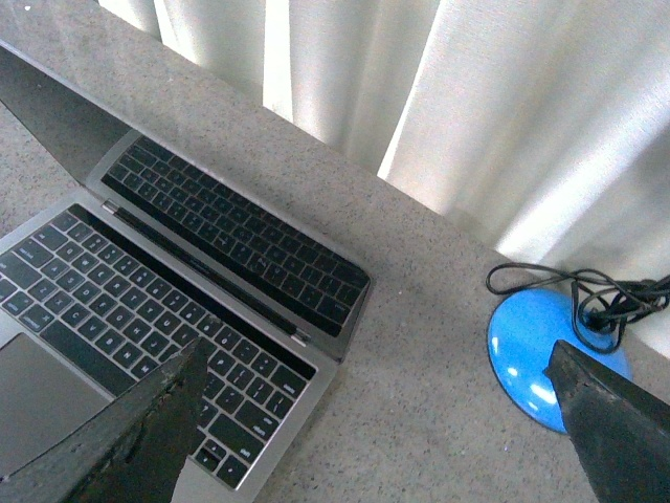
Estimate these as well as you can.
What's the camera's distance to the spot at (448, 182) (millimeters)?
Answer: 445
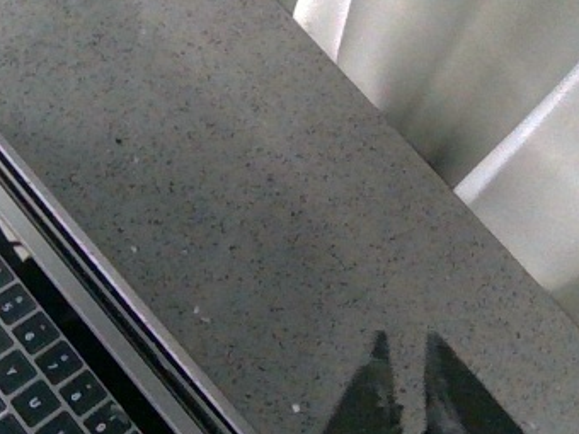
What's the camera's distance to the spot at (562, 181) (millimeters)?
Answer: 372
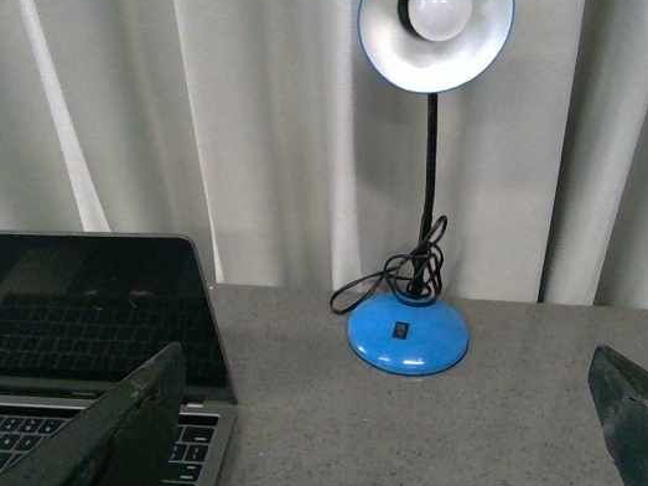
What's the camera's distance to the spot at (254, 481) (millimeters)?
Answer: 414
